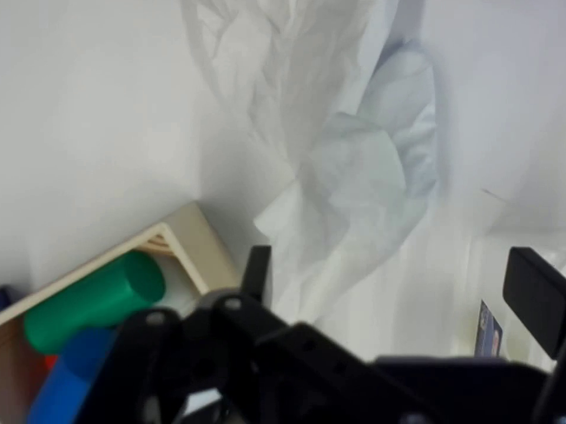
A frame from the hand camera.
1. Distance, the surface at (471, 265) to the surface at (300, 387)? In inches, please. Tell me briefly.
Close to 8.7 inches.
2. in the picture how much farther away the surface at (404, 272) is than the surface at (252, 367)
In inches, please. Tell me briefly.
It's 6.8 inches deeper.
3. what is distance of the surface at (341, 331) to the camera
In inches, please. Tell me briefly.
Depth: 11.1 inches.
